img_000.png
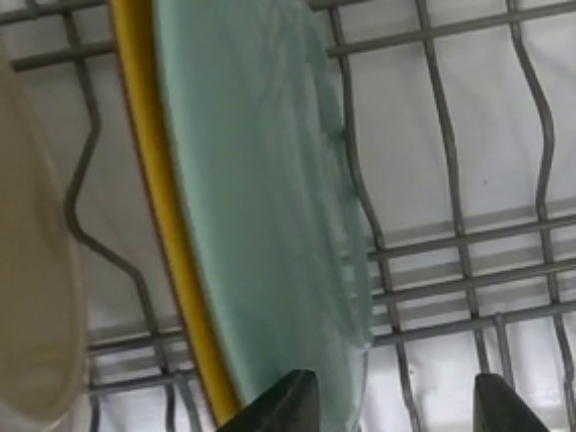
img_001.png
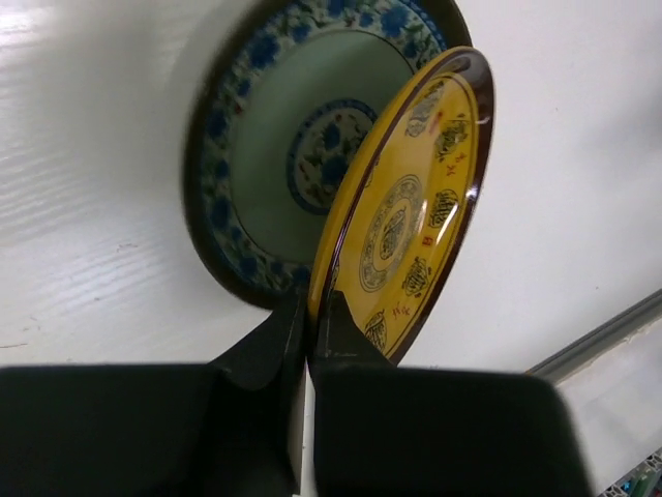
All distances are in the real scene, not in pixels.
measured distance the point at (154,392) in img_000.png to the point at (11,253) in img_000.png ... 10.5 cm
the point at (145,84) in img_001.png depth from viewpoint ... 14.7 cm
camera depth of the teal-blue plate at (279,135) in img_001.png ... 17.4 cm
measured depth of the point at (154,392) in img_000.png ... 30.0 cm
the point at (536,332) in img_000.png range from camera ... 27.5 cm
